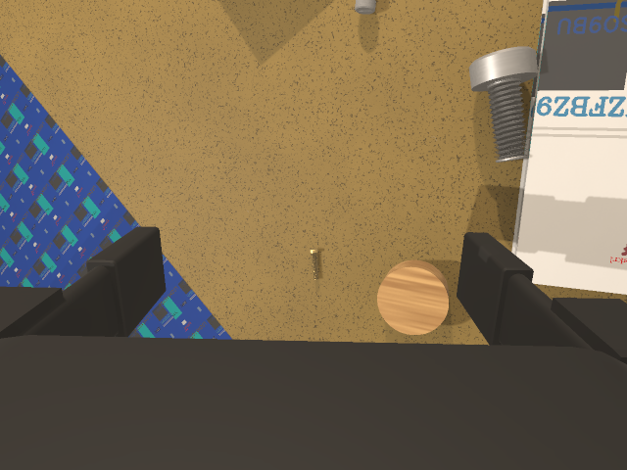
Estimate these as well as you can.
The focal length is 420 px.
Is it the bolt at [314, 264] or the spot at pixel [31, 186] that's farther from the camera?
the spot at pixel [31, 186]
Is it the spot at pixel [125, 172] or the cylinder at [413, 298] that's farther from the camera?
the spot at pixel [125, 172]
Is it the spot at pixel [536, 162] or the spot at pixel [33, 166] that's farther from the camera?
the spot at pixel [33, 166]
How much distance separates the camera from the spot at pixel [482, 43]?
22.2 cm
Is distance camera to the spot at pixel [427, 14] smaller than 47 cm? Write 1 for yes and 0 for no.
1
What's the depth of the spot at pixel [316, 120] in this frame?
25.5 cm
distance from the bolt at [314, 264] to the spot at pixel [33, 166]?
170.3 cm
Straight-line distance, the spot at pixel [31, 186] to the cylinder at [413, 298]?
177.8 cm
